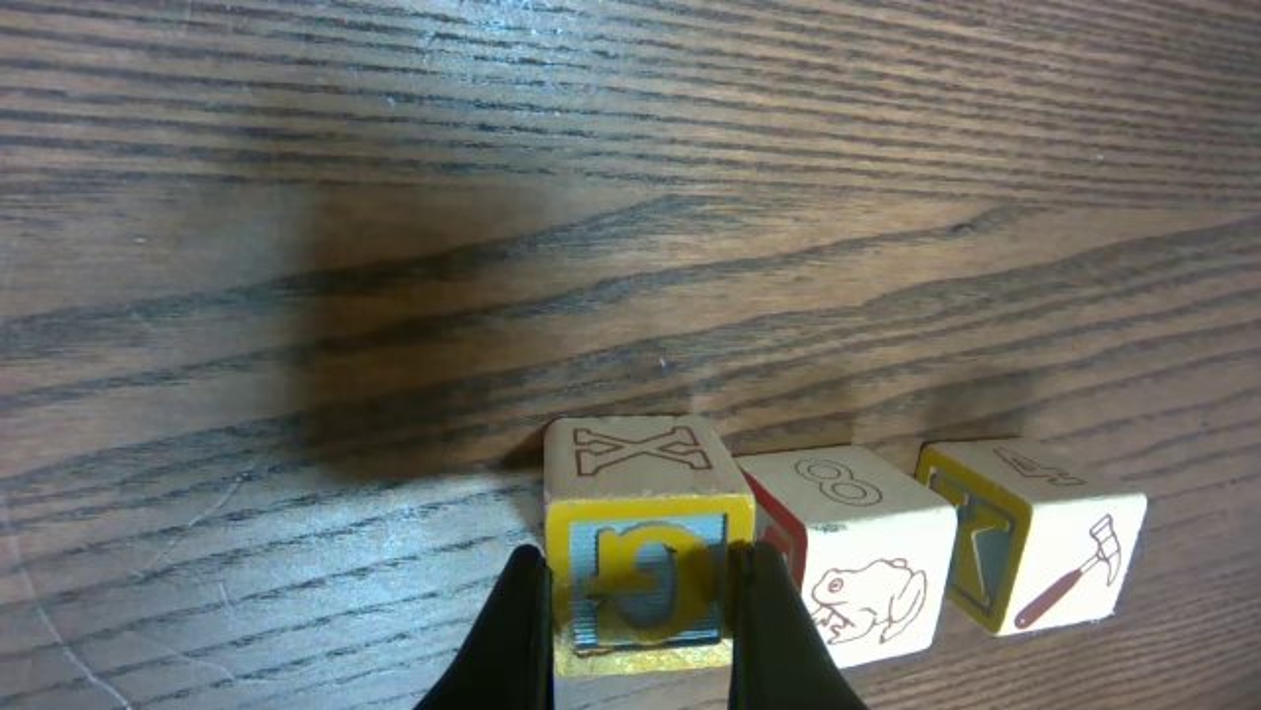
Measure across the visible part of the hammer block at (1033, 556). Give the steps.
Real span ≈ 4.0 cm
Edges: (1029, 443), (1036, 630)
Apparent span = √((1036 − 1029)² + (630 − 443)²) = 187 px
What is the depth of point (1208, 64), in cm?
13.9
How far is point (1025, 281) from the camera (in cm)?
14.0
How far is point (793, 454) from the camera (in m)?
0.131
